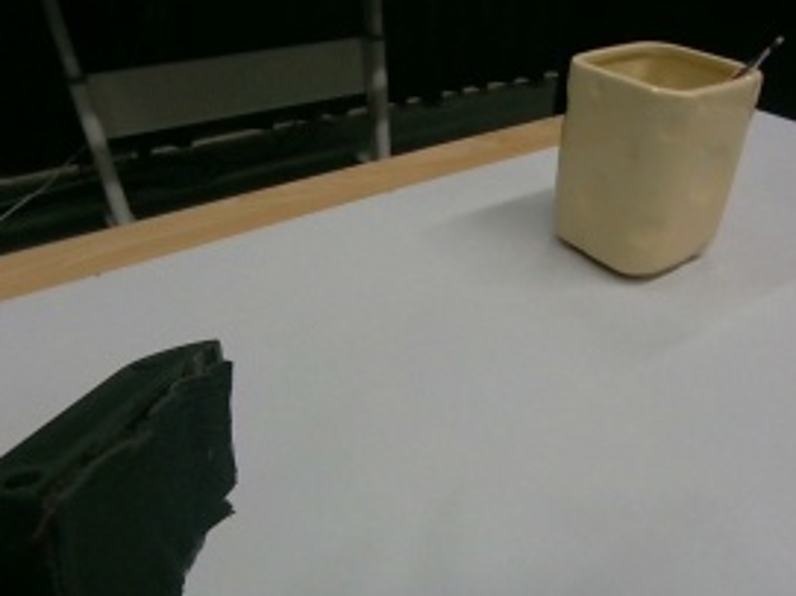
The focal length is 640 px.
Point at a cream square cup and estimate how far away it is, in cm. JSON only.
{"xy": [659, 101], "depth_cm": 31.1}
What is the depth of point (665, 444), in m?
0.276
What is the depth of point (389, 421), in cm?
28.2
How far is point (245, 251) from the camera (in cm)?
39.3
